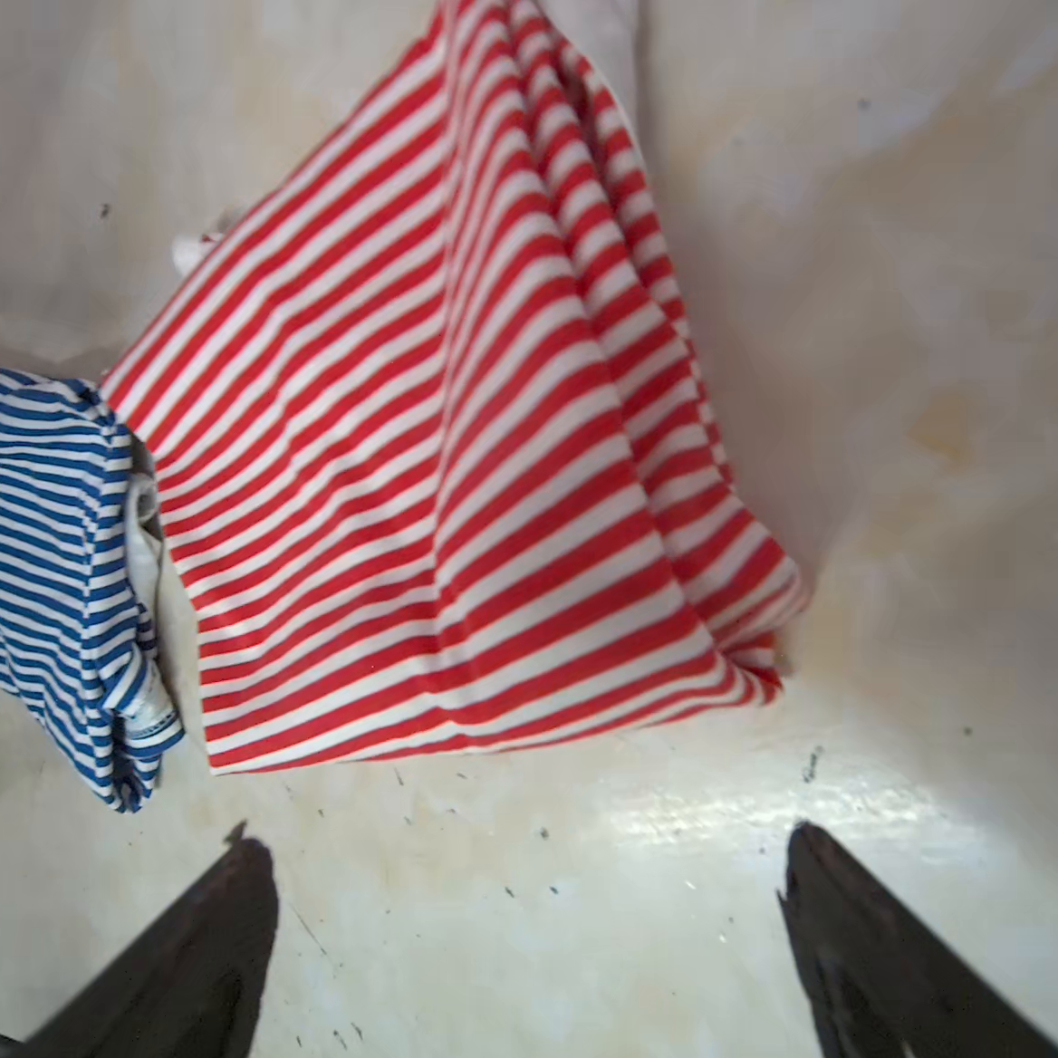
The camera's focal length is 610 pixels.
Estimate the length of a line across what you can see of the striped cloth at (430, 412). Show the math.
Real span ~ 16.8 cm
Edges: (346, 120), (526, 745)
Apparent span = sqrt((526 - 346)**2 + (745 - 120)**2) = 650 px
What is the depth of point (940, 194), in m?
0.114
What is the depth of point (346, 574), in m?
0.186
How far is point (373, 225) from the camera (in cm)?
17.5
